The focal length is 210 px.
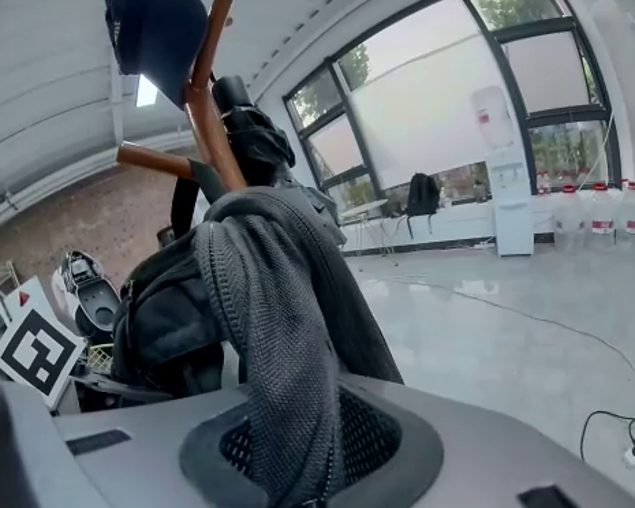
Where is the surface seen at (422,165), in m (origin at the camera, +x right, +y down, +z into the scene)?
(1.109, -0.955, 1.997)

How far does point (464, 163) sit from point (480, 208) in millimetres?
486

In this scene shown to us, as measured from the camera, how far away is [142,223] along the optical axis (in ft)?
7.488

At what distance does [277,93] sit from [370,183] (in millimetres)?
1938

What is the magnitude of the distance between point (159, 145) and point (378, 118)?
2777mm

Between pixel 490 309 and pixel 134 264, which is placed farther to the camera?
pixel 134 264

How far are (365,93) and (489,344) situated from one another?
8.645ft

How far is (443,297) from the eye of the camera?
1239mm

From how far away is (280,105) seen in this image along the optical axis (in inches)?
107.17

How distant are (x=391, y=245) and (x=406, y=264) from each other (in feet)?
1.477

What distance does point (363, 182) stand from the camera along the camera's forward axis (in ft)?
8.393

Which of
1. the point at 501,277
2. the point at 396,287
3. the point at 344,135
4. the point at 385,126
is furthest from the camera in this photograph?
the point at 344,135

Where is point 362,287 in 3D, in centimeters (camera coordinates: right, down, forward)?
(41.3, 30.3, 184.1)

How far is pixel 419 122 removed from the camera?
1.831m

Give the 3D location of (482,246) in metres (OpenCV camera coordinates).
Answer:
(1.544, -0.099, 1.633)

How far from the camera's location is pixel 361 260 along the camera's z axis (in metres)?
2.517

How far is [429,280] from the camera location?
1.507 meters

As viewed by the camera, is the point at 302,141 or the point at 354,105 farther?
the point at 302,141

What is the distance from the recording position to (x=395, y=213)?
238.8 cm

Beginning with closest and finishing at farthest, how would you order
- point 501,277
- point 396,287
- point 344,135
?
point 501,277 < point 396,287 < point 344,135

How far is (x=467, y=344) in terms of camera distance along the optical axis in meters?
0.803

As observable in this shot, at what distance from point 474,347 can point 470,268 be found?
0.869 meters

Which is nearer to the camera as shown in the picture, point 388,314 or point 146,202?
point 388,314
